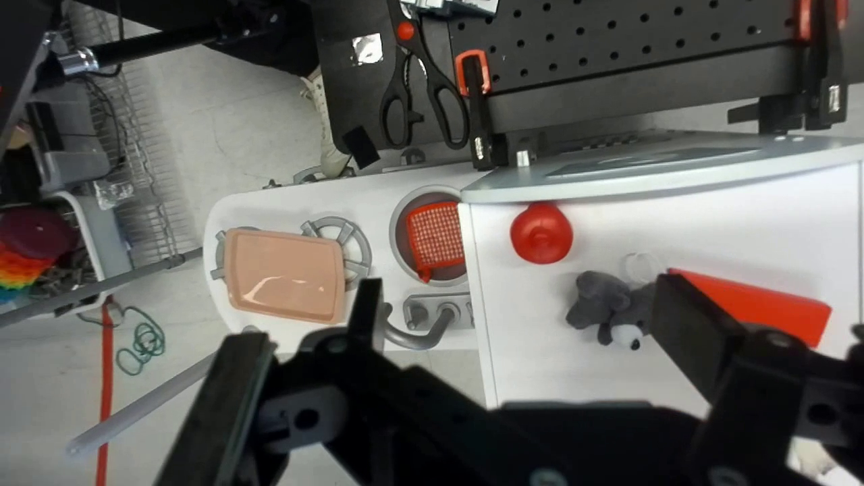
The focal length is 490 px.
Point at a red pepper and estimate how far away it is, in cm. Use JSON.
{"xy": [541, 233], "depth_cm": 31.4}
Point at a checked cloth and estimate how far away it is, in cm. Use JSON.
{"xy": [435, 233], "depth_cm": 80.5}
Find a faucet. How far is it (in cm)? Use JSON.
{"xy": [433, 330], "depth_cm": 69.7}
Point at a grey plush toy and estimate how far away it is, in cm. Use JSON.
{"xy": [604, 304], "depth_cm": 32.9}
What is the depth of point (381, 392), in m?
0.091
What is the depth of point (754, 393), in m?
0.091
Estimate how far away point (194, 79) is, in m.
1.315
